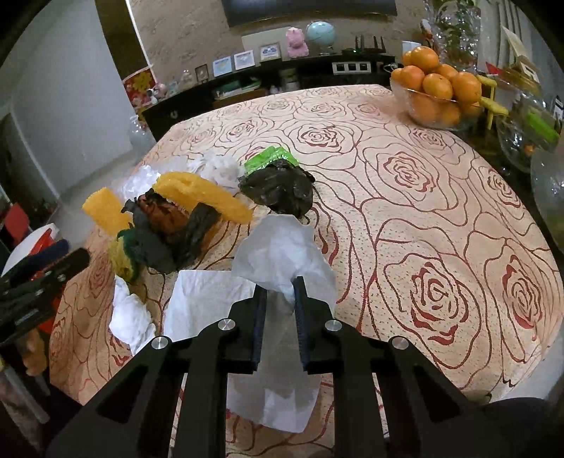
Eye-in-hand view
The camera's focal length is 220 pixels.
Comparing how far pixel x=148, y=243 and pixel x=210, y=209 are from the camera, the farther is pixel x=210, y=209.
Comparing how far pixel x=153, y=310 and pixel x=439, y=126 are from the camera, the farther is pixel x=439, y=126.
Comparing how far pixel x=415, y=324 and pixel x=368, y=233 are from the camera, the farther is pixel x=368, y=233.
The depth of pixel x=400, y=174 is 209 mm.
